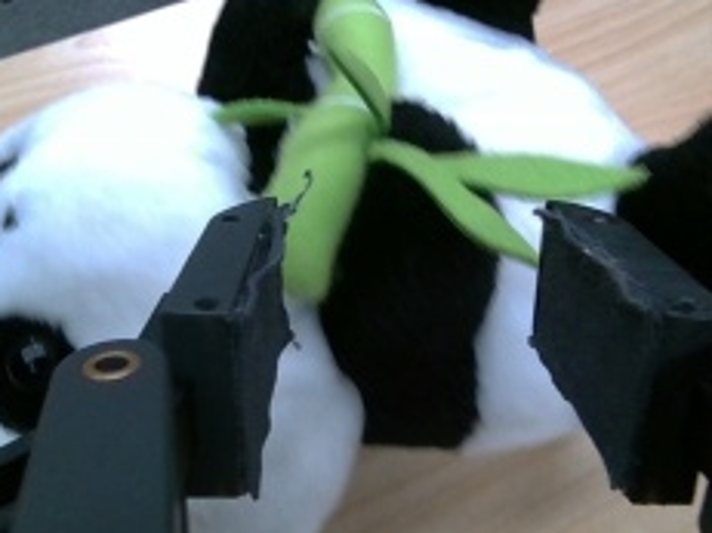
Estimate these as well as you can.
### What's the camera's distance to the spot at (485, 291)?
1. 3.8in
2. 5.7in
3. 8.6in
2

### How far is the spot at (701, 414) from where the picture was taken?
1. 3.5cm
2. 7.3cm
2

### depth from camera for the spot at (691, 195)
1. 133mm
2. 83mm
1

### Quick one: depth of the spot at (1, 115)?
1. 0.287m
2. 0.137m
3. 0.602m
1

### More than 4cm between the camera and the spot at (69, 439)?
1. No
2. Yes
2

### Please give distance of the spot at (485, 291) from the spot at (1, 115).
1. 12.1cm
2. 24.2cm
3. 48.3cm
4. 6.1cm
2

